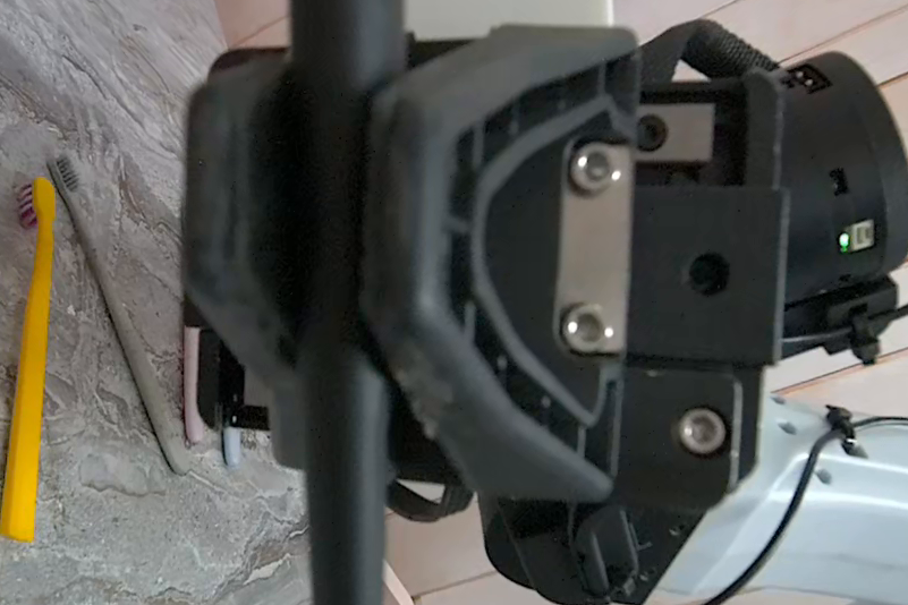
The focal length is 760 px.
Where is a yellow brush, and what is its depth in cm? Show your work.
Location: (39, 201)
Endpoints: (17, 539), (38, 177)
Apparent size = sqrt((38 - 17)**2 + (539 - 177)**2) = 363 px
True size ~ 17.2 cm
Depth = focal length * true size / apparent size = 760 * 17.2 / 363 = 36.0 cm
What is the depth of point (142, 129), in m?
0.539
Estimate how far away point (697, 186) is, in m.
0.118
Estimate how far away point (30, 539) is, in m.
0.314
